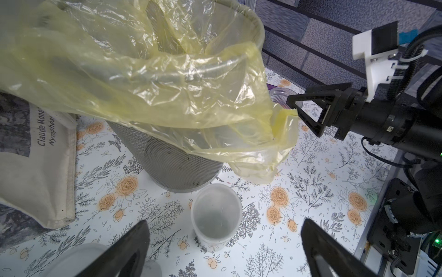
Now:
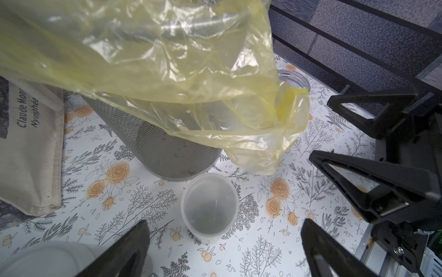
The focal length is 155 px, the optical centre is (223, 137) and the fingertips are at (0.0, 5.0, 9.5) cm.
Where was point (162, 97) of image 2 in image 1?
[182, 124]
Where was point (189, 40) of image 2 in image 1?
[202, 82]
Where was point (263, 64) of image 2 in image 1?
[259, 96]
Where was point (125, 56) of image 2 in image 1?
[160, 100]
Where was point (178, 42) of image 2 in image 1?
[195, 84]
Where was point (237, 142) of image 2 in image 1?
[240, 158]
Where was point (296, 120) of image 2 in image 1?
[288, 137]
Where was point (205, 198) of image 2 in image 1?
[211, 207]
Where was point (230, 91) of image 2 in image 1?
[233, 117]
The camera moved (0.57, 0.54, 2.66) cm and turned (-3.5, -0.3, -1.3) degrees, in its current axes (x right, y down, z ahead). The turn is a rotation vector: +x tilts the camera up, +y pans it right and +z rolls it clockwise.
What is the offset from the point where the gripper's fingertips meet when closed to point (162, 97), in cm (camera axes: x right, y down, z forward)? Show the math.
Same point in image 1: (182, 124)
Lens distortion: small
Corrected for the turn = (182, 124) rotated by (3.5, 0.3, 1.3) degrees = (183, 114)
Parallax in x = 183 - 162 = 21 px
Pixels from centre = 183 - 223 = -40 px
Depth = (focal length × move right - pixels from centre × move ahead) / parallax = (155 × 0.57 - (-40) × 2.66) / 21 = (88.35 - (-106.4)) / 21 = 194.75 / 21 = 9.3 cm
Right of the camera ≈ -3.6 cm
Down from the camera ≈ -2.2 cm
From the fingertips = (right, down, depth) - fingertips = (-3.6, -2.2, 9.3) - (0.0, 5.0, 9.5) = (-3.6, -7.2, -0.2) cm
Between the fingers? no
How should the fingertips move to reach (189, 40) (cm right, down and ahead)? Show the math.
Same point in image 1: (202, 82)
Lens distortion: small
Corrected for the turn = (202, 82) rotated by (3.5, 0.3, 1.3) degrees = (204, 71)
Parallax in y = 71 - 40 = 31 px
Pixels from centre = 71 - 137 = -66 px
Depth = (focal length × move down - pixels from centre × move ahead) / parallax = (155 × 0.54 - (-66) × 2.66) / 31 = (83.7 - (-175.56)) / 31 = 259.26 / 31 = 8.4 cm
Right of the camera ≈ -1.8 cm
Down from the camera ≈ -4.9 cm
From the fingertips = (right, down, depth) - fingertips = (-1.8, -4.9, 8.4) - (0.0, 5.0, 9.5) = (-1.8, -9.9, -1.1) cm
Between the fingers? no
